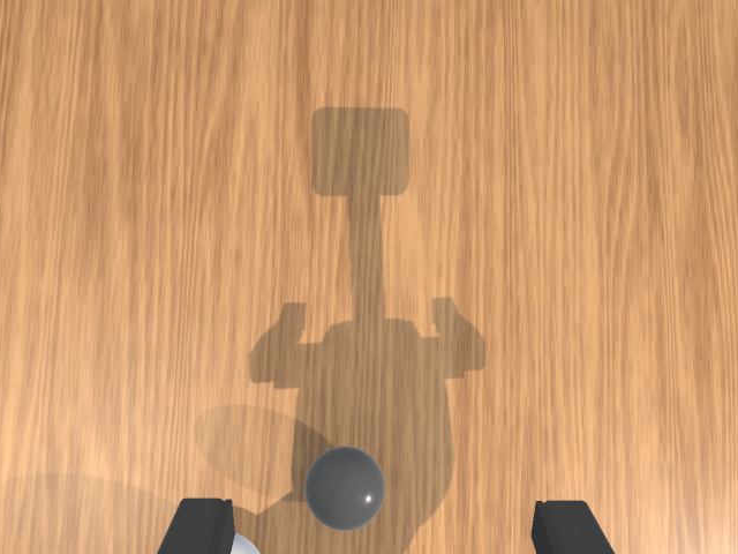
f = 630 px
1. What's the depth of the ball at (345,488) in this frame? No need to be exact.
32 centimeters.
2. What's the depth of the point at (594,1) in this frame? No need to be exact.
44 centimeters.
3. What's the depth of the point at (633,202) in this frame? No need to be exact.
43 centimeters.
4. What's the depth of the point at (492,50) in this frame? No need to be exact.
41 centimeters.
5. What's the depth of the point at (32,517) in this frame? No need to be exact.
32 centimeters.
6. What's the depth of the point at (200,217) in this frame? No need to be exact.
35 centimeters.
